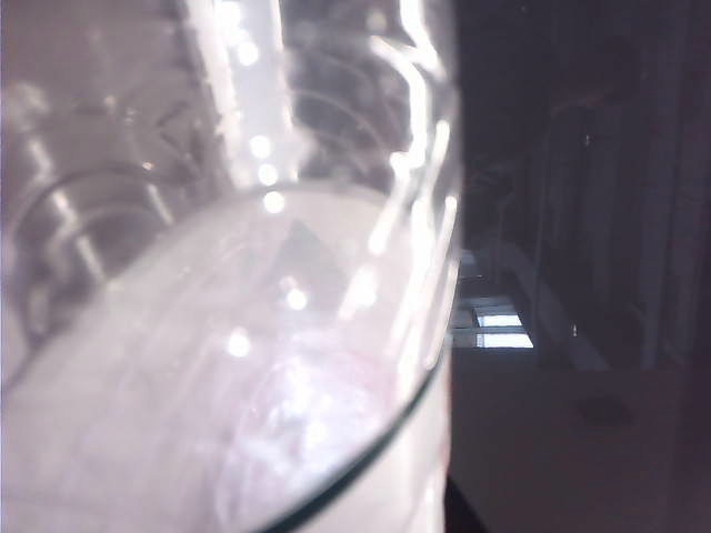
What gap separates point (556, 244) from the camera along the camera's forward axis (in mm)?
361

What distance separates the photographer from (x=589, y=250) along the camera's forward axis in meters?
0.35

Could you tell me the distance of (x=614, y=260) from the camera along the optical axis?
351mm

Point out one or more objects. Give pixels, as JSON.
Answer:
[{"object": "clear bottle", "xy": [222, 278]}]

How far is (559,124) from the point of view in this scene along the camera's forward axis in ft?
1.14

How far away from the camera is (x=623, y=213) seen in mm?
345

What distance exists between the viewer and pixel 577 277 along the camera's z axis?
35.9 cm
